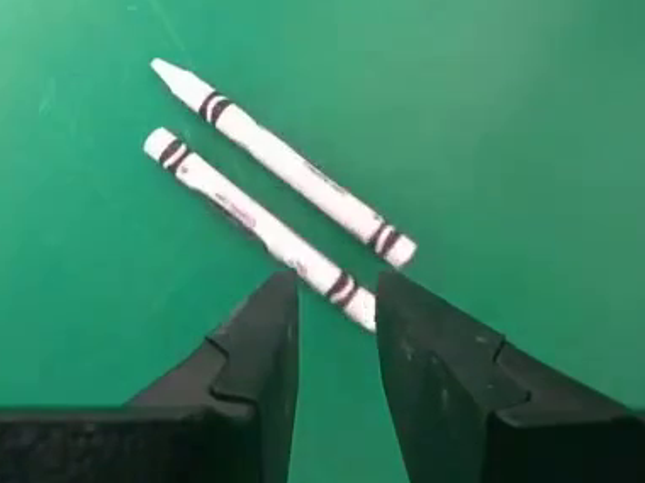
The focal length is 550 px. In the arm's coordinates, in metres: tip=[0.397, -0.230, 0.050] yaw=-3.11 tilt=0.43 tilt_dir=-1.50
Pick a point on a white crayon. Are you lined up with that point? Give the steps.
White crayon: at (357, 217)
Where the gripper would land: (328, 278)
Gap right in the picture ≈ 0.009 m
Gap up in the picture ≈ 0.017 m
Picture right, in the arm's axes = (cos(yaw), sin(yaw)) = (cos(-3.11), sin(-3.11)) = (-1.000, -0.032)
Picture up, in the arm's axes = (-sin(yaw), cos(yaw)) = (0.032, -1.000)
Move = gap right × picture right + gap up × picture up = 0.009 × (-1.000, -0.032) + 0.017 × (0.032, -1.000) = (-0.008, -0.017) m
Goal = tip + move = (0.397, -0.230) + (-0.008, -0.017) = (0.389, -0.247) m
Distance to move = √((-0.008)² + (-0.017)²) = 0.019 m
Lined up (within 0.02 m)? 0.019 < 0.02, so yes
